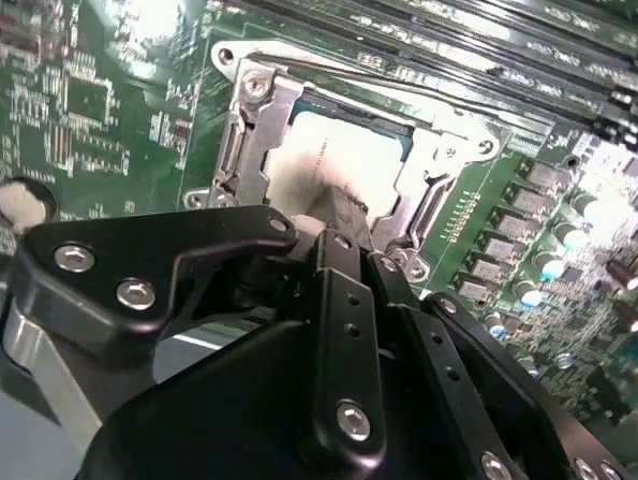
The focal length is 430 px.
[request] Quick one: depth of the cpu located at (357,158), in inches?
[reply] 5.8 in.
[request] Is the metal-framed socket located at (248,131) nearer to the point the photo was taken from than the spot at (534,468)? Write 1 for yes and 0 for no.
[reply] 0
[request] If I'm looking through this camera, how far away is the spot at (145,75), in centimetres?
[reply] 14.5 cm.
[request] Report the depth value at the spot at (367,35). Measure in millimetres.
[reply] 135 mm.
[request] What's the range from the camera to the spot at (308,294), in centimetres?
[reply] 10.3 cm.
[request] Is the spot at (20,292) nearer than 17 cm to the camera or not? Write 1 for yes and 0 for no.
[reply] 1
